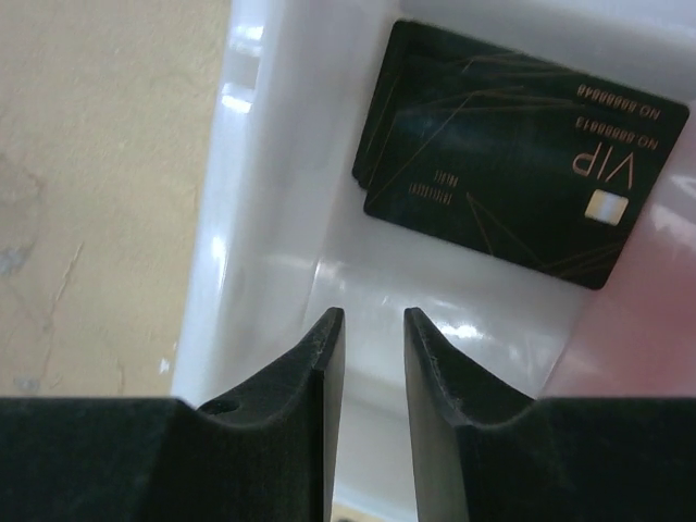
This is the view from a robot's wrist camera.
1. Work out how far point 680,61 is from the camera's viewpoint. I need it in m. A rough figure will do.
Around 0.13 meters.
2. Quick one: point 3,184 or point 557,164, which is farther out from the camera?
Point 3,184.
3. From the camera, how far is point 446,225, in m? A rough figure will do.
Around 0.16 meters.
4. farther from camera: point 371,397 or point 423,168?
Point 371,397.
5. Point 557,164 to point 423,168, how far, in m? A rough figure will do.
Around 0.04 meters.
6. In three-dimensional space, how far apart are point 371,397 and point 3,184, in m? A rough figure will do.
Around 0.18 meters.
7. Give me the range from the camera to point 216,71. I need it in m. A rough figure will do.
Around 0.17 meters.
